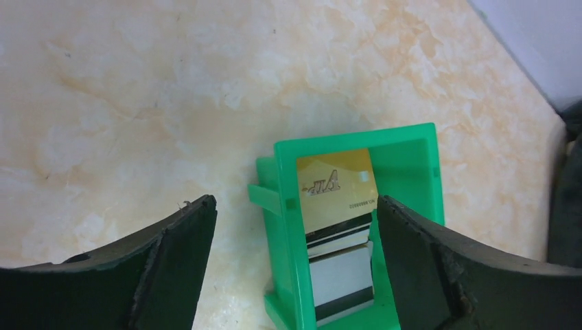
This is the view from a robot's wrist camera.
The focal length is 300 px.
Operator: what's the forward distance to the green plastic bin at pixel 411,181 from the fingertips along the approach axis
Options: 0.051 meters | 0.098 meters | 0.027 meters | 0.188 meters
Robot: 0.051 meters
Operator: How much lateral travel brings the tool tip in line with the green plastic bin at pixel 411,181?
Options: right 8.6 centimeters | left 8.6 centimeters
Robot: right 8.6 centimeters
